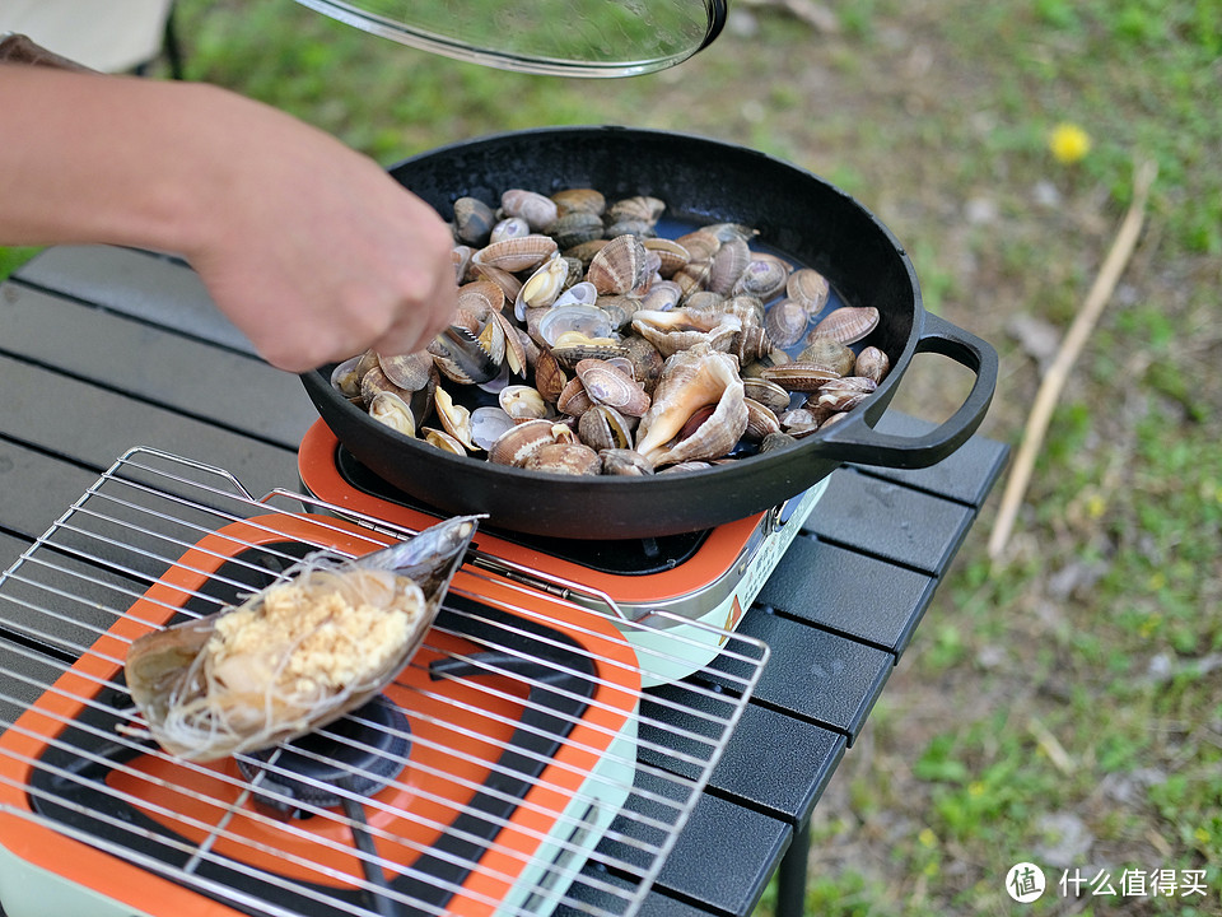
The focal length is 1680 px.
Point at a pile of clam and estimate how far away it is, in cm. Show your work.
Pixel: (620, 345)
Edge pixels: (335, 369), (876, 349)
Apparent size = sqrt((876 - 335)**2 + (369 - 349)**2) = 541 px
Physical size ~ 25.2 cm
Depth = focal length * physical size / apparent size = 1680 * 25.2 / 541 = 78.3 cm
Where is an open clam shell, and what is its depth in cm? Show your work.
Pixel: (293, 647)
Edge pixels: (147, 722), (477, 521)
Apparent size = sqrt((477 - 147)**2 + (722 - 521)**2) = 386 px
Physical size ~ 14.7 cm
Depth = focal length * physical size / apparent size = 1680 * 14.7 / 386 = 64.0 cm
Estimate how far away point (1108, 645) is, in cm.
116.0
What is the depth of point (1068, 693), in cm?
113.6
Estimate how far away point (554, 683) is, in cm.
67.3
